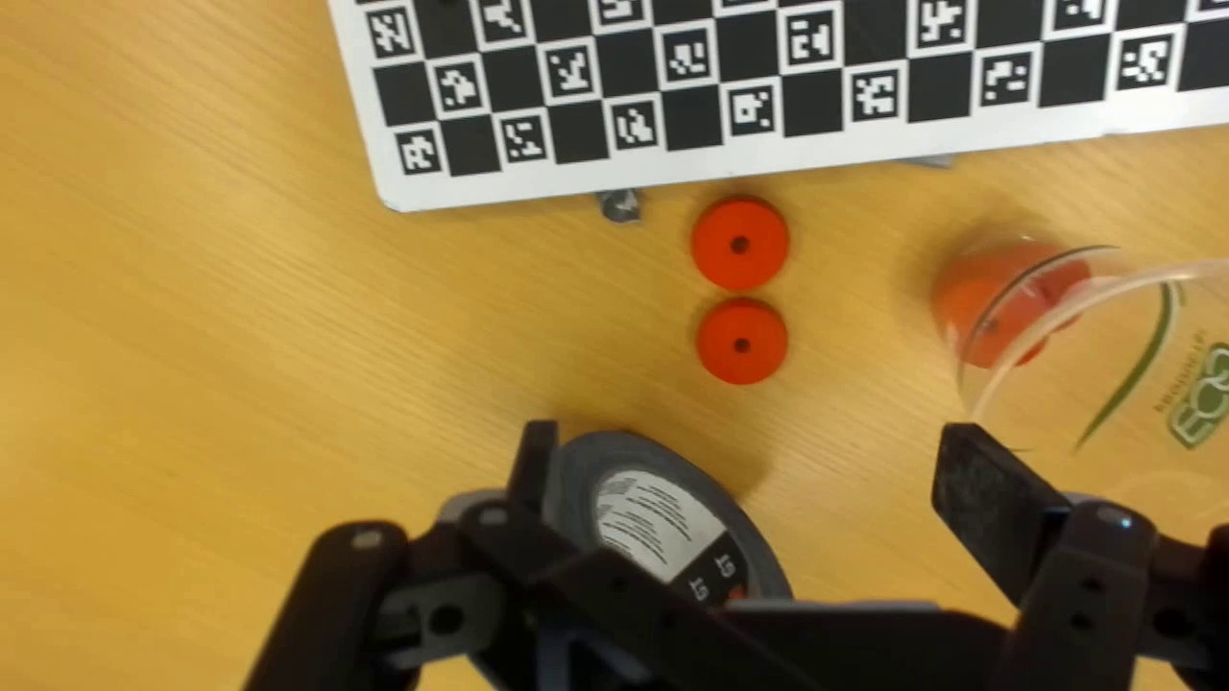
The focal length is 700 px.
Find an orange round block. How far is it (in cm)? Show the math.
Position in the image: (740, 337)
Opposite edges: (702, 321), (782, 361)
Size in the image = √((782 − 702)² + (361 − 321)²) = 89 px
Actual size ≈ 3.7 cm
Distance from the camera = focal length × actual size ÷ size in the image = 700 × 3.7 ÷ 89 = 29.1 cm
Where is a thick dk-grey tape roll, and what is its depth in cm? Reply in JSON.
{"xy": [634, 502], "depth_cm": 31.1}
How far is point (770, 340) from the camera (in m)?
0.28
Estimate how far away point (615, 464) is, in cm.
29.1
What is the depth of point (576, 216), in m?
0.28
